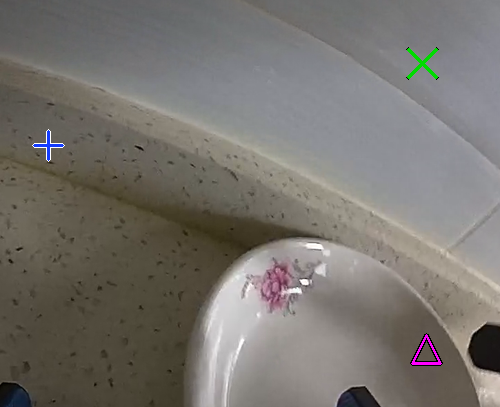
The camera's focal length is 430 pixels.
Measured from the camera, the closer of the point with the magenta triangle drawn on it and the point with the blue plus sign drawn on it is the point with the blue plus sign drawn on it.
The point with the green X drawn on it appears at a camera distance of 14.0 cm.
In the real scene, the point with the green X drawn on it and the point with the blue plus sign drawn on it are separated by 14.3 cm, point to point.
